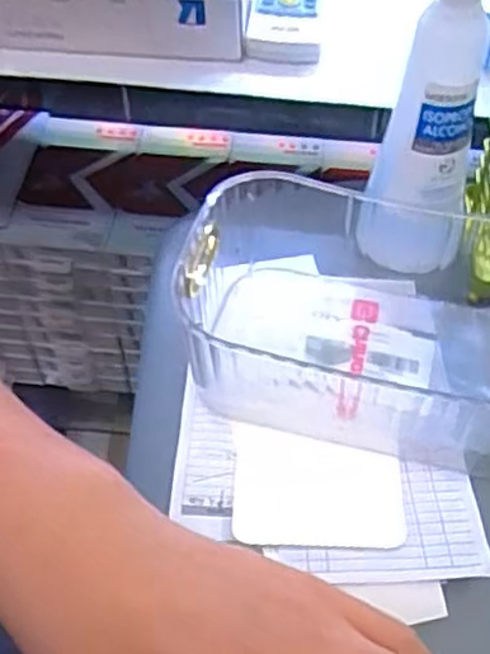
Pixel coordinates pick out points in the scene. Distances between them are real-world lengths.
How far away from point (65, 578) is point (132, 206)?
0.626m

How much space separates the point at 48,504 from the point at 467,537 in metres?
0.221

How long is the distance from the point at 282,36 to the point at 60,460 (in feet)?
1.312

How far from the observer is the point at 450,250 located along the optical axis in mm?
497

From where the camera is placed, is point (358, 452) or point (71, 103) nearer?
point (358, 452)

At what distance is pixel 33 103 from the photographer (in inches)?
36.65

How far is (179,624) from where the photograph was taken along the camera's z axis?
0.235m

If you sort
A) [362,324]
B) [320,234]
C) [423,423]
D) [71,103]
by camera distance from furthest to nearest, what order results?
[71,103] → [320,234] → [362,324] → [423,423]

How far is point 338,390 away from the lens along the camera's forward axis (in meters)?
0.445

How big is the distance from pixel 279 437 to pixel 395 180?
172 mm

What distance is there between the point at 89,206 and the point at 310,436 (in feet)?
1.560

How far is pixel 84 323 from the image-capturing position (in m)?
0.875

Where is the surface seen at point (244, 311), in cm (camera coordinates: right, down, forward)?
(0.0, -0.9, 49.2)

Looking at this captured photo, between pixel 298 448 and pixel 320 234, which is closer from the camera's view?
pixel 298 448

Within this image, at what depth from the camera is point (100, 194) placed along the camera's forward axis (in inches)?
33.16

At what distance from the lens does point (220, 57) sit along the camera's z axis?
0.569m

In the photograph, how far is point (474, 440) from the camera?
16.54 inches

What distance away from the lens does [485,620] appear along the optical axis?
0.369 metres

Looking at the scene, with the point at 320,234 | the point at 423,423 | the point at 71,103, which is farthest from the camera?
the point at 71,103

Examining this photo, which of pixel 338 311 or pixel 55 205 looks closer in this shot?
pixel 338 311

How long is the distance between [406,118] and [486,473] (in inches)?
8.10

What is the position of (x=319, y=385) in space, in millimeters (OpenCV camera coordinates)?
(42, 33, 447)

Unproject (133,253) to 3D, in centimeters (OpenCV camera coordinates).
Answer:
(-10.8, -7.2, 79.1)
